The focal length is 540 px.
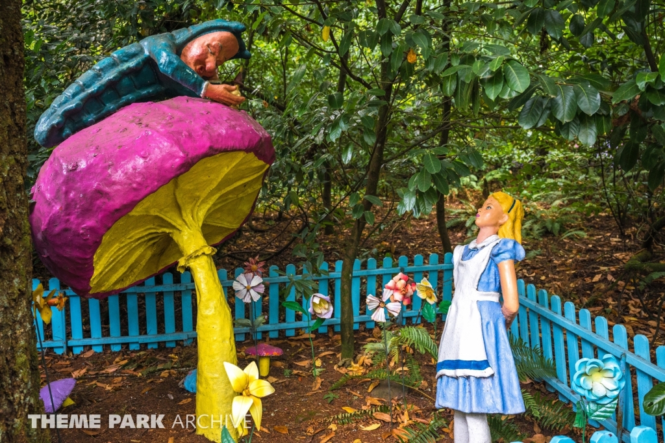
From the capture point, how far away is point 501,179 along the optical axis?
8.06 m

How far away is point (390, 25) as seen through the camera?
3.06 m

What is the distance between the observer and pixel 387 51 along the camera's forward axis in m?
3.14

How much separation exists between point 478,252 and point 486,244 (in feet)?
0.19

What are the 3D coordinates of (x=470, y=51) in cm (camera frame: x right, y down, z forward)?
(69, -85, 269)

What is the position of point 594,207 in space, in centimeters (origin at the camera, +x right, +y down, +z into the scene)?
(373, -20, 762)

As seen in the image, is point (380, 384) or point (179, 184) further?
point (380, 384)

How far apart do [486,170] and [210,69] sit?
26.1ft

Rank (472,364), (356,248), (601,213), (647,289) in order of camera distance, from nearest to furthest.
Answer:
(472,364), (356,248), (647,289), (601,213)

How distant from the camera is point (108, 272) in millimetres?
3053

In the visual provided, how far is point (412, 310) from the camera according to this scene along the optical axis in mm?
5297

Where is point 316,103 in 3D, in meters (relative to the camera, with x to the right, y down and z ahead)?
(-0.13, -0.94, 4.27)

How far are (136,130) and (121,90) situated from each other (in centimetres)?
50

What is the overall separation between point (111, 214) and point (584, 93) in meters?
2.23

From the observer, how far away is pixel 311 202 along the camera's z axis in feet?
20.8

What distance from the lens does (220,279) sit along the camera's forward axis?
470 cm

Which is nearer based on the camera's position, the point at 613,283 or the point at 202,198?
the point at 202,198

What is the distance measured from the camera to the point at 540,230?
7.77m

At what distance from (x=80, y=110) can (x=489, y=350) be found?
2478 millimetres

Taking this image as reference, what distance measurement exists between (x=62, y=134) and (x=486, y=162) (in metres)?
6.73

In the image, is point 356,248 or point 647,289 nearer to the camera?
point 356,248

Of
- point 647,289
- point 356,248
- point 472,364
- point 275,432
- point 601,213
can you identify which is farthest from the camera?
point 601,213

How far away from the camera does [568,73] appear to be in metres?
3.46
